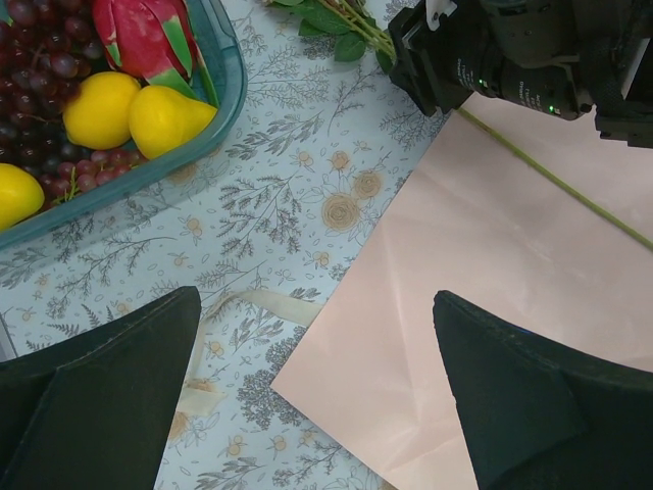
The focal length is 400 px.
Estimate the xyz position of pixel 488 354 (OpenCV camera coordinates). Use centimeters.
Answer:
(4.3, 2.7, 10.1)

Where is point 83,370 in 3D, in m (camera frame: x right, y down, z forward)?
(-0.046, 0.024, 0.077)

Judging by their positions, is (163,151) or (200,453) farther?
(200,453)

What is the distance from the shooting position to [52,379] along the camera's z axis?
0.07m

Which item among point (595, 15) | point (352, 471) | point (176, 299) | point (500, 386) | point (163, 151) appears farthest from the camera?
point (352, 471)

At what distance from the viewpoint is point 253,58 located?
44.0 cm

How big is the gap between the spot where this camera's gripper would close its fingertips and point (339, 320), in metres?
0.27

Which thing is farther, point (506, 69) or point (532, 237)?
point (532, 237)

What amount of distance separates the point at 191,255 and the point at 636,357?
0.47 metres

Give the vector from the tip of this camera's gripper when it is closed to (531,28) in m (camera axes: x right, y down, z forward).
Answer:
(0.119, -0.140, 0.069)

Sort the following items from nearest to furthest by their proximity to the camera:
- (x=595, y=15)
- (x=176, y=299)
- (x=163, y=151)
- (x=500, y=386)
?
(x=500, y=386) → (x=176, y=299) → (x=595, y=15) → (x=163, y=151)

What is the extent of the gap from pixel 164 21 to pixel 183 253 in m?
0.22

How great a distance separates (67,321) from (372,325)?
0.33 metres

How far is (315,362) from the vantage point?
0.41 metres

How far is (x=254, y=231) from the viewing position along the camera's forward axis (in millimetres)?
425

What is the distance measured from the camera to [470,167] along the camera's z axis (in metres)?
0.42

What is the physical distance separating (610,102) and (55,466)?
11.66 inches

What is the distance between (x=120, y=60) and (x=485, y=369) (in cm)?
40.8

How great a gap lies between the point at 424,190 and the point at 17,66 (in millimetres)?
397

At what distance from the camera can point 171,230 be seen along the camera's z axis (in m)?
0.43

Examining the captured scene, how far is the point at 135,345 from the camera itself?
9.8 centimetres

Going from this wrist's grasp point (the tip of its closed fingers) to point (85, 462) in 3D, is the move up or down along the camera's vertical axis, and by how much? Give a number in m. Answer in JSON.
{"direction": "down", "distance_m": 0.024}

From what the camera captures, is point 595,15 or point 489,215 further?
point 489,215

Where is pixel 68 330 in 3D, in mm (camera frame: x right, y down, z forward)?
(-268, 87, 425)

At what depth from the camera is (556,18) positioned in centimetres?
21.1

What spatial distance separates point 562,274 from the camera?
40.5 centimetres

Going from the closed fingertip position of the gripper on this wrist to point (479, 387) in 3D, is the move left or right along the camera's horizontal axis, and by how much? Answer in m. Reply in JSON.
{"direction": "right", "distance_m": 0.045}
